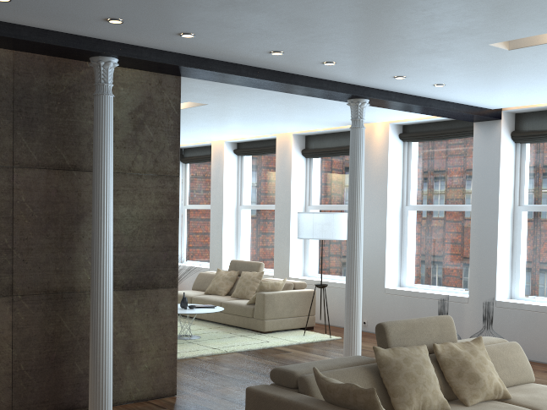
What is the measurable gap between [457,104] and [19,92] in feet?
16.5

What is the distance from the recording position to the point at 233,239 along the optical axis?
1378 centimetres

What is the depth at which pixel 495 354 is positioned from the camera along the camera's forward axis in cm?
574

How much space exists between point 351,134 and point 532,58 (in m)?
2.14

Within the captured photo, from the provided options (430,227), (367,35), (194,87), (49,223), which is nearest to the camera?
(367,35)

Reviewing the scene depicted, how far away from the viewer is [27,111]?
19.3ft

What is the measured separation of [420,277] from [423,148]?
182 centimetres

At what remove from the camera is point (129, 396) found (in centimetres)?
644

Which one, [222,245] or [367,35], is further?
[222,245]

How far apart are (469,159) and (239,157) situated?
4.94m

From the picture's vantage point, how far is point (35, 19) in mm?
5241

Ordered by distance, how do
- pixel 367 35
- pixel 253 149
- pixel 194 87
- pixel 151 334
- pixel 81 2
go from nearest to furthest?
pixel 81 2, pixel 367 35, pixel 151 334, pixel 194 87, pixel 253 149

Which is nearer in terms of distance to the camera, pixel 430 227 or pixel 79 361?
pixel 79 361

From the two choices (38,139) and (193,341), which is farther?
(193,341)

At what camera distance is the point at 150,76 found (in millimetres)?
6589

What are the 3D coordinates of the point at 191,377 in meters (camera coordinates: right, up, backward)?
(-0.84, -1.76, -7.55)

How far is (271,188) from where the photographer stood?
13.2 meters

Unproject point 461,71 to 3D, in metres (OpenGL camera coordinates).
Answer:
(1.69, 1.20, -6.89)

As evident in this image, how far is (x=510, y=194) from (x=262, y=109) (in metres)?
3.27

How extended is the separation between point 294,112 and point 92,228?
427 cm

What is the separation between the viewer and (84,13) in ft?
16.7

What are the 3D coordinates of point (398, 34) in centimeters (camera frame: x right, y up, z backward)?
(91, 123, -555)

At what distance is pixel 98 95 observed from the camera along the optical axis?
19.6ft
